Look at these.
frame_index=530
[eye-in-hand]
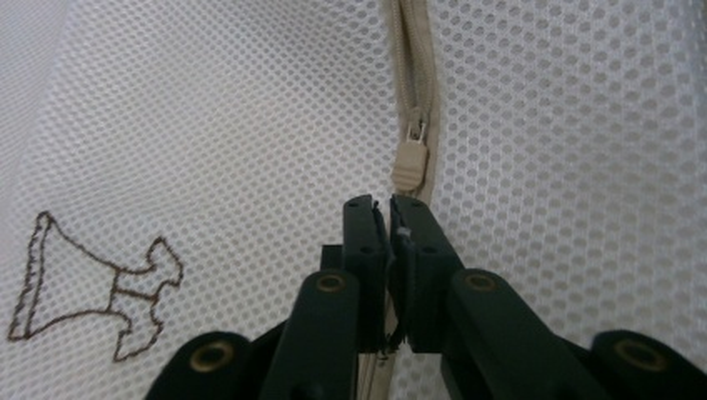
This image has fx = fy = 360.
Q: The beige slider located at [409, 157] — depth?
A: 0.106 metres
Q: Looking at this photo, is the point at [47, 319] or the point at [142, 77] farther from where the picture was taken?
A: The point at [142, 77]
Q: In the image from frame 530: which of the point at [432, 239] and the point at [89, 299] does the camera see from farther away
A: The point at [89, 299]
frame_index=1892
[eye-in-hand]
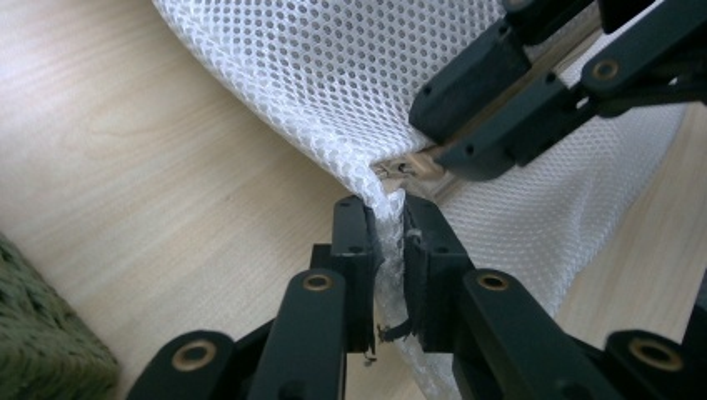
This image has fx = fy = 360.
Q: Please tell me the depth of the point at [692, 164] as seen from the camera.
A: 0.221 metres
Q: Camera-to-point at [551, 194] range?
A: 0.169 metres
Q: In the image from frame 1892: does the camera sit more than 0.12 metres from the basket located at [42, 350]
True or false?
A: False
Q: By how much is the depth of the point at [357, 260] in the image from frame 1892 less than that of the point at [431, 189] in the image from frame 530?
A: 0.032 metres
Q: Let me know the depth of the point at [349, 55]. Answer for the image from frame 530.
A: 0.144 metres
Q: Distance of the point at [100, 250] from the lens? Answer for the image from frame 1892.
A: 0.138 metres
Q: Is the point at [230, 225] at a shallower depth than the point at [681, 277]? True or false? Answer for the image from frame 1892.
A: True
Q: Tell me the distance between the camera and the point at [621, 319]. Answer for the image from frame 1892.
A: 0.162 metres
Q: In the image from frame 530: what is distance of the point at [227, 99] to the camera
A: 0.158 metres
